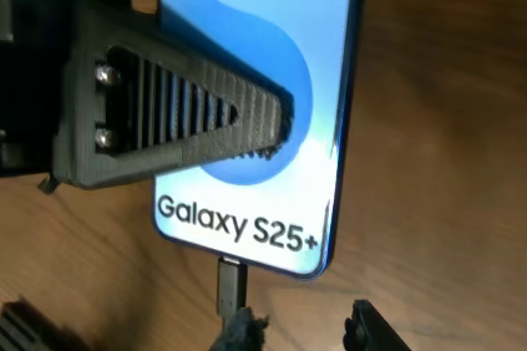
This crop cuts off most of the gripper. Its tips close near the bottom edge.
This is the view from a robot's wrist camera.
- State the distance between the gripper fingertips and the phone at pixel (248, 207). Answer in inches. A rough figure will do.
= 2
